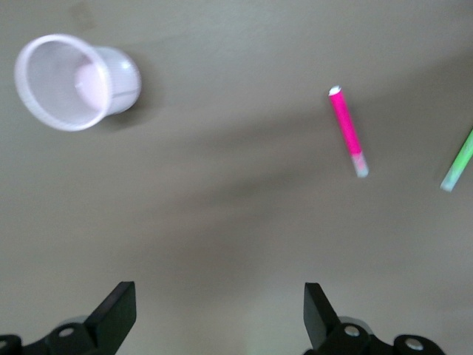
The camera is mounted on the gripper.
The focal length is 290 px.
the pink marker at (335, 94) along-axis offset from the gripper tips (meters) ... 0.22
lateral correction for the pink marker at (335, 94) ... right
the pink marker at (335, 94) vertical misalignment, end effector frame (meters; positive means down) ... -0.16
